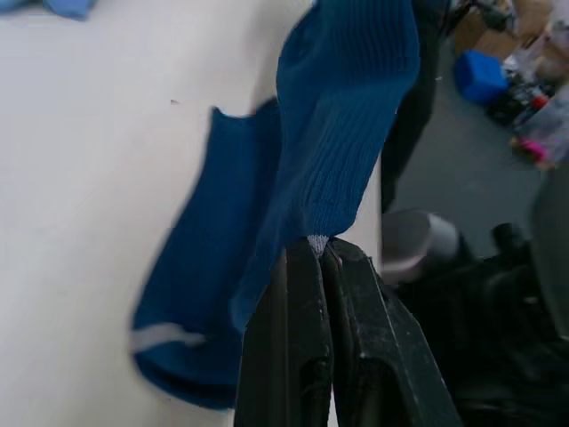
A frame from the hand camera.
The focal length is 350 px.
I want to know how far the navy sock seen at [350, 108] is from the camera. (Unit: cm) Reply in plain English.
That's 12.0 centimetres.
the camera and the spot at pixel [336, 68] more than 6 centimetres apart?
yes
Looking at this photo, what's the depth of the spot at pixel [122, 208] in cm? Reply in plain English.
The camera is 19.2 centimetres from the spot at pixel [122, 208].
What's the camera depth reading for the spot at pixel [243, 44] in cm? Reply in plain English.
The spot at pixel [243, 44] sits about 32.4 centimetres away.
